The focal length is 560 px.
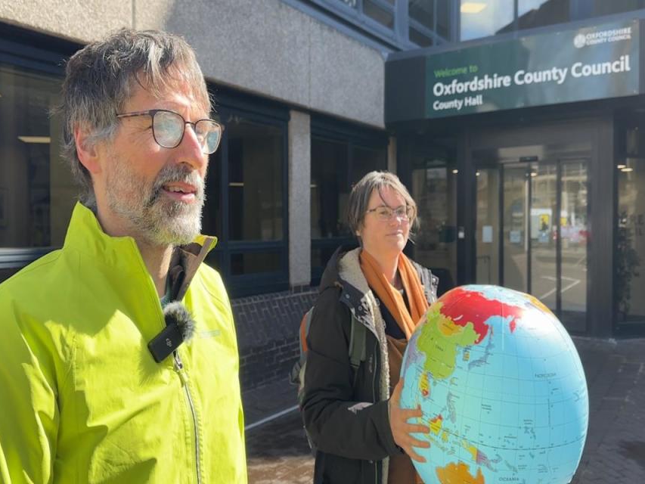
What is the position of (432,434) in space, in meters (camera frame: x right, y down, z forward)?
(0.30, 0.53, 1.54)

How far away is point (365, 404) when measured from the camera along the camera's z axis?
199 cm

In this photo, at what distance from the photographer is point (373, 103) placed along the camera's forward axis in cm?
903

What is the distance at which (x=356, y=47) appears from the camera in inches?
333

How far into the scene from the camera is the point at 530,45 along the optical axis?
26.9ft

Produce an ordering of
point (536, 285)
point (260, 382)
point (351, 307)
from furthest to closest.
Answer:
point (536, 285) > point (260, 382) > point (351, 307)

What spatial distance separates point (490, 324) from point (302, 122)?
637cm

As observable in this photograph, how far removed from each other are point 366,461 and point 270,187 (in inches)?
217

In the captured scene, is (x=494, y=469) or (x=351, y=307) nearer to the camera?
(x=494, y=469)

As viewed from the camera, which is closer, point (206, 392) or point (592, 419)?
point (206, 392)

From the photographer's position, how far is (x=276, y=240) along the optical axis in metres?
7.30

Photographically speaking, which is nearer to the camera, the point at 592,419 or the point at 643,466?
the point at 643,466

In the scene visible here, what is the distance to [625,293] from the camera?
30.5 ft

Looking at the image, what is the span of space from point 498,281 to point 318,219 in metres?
3.85

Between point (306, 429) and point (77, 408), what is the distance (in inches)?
44.7

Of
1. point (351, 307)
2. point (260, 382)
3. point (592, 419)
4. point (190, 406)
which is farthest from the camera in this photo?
point (260, 382)

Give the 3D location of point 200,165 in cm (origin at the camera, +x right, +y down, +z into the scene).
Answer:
(-32, -20, 148)

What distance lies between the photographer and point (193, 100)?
4.93 feet

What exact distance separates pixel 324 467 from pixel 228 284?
4464mm

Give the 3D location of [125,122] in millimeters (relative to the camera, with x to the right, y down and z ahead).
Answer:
(-492, -299, 1388)

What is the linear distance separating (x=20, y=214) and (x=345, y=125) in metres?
5.20

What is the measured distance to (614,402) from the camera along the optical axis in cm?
607

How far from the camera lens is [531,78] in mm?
8261
